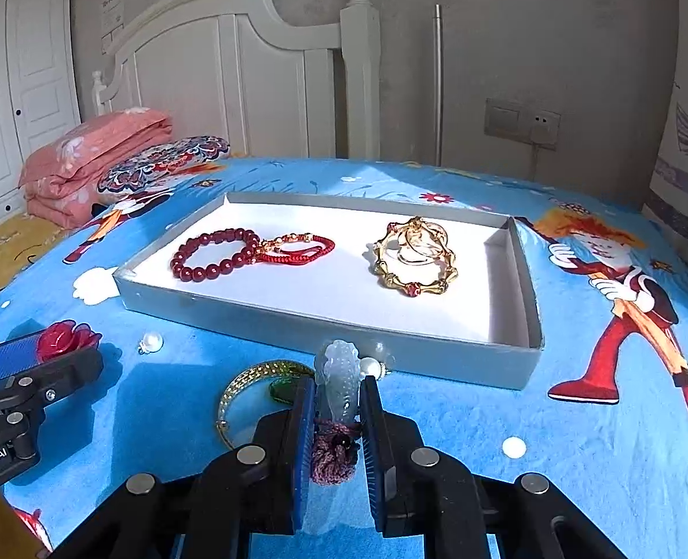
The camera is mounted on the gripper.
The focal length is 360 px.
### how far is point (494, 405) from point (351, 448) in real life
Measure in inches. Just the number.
4.1

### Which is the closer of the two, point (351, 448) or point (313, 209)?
point (351, 448)

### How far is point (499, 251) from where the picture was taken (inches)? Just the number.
11.4

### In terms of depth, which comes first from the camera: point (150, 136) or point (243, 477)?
point (243, 477)

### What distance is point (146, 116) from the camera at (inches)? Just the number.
41.6

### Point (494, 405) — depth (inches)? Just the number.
6.7

